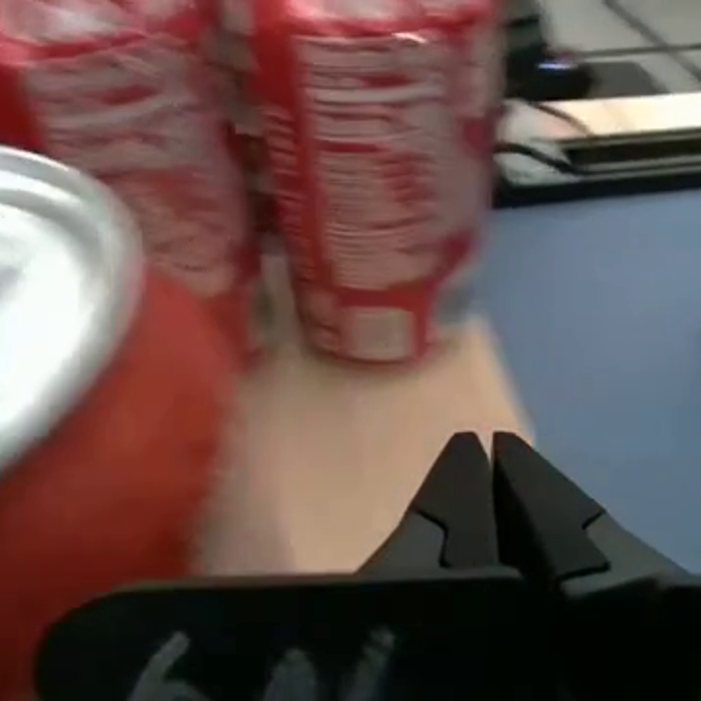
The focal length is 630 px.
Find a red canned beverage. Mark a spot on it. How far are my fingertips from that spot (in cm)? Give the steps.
Where the fingertips would meet: pixel (490, 464), depth ≈ 10.9 cm
Red canned beverage: pixel (376, 84), depth ≈ 13.3 cm
Forward = object depth - fingertip depth = 13.3 - 10.9 = 2.4 cm
Right of the fingertips ≈ -2.2 cm
Down from the fingertips ≈ -7.6 cm
Straight-line distance = √(forward² + right² + down²) = √(2.4² + (-2.2)² + (-7.6)²) = 8.3 cm
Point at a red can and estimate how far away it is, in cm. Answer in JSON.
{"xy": [74, 80], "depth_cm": 12.0}
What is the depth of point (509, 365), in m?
0.412
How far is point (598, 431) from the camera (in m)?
0.377
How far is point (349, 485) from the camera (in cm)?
17.9
